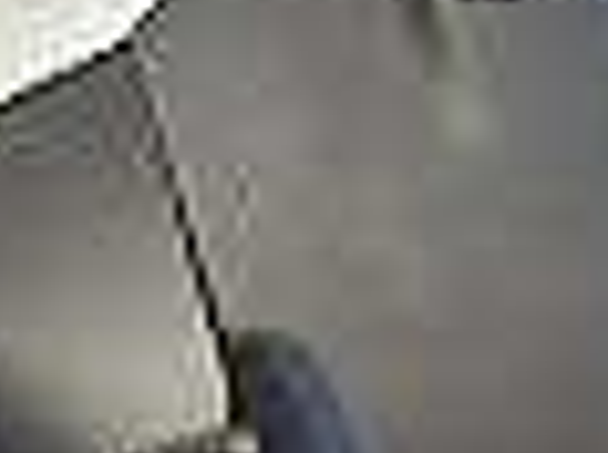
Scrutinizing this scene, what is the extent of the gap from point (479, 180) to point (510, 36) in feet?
0.202

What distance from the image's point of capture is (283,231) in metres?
0.435

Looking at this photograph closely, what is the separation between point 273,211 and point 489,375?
121 mm

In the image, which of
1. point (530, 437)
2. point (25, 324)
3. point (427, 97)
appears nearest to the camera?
point (530, 437)

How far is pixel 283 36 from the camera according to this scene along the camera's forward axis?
456mm

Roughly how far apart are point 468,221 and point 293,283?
0.258 feet

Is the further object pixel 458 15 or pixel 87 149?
pixel 87 149

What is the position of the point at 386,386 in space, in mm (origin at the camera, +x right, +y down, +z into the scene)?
(34, 69, 406)

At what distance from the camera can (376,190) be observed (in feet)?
1.404

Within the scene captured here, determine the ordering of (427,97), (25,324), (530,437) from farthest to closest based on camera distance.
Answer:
(25,324)
(427,97)
(530,437)

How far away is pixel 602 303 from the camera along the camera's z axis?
0.392m

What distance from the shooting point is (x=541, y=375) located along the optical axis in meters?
0.393

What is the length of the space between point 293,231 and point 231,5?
4.73 inches

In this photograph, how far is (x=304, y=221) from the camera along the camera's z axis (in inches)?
17.09

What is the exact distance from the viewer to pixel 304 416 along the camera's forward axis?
0.403 m

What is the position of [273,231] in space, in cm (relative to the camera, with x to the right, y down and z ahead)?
(-1.5, 0.3, 43.7)

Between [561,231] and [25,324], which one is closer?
[561,231]

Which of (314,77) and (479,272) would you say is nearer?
(479,272)

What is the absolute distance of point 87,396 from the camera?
46.7 centimetres

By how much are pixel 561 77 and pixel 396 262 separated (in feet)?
0.326

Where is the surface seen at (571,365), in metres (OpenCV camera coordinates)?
(0.104, 0.056, 0.391)

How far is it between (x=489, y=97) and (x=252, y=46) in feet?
0.373

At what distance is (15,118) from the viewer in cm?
54.3
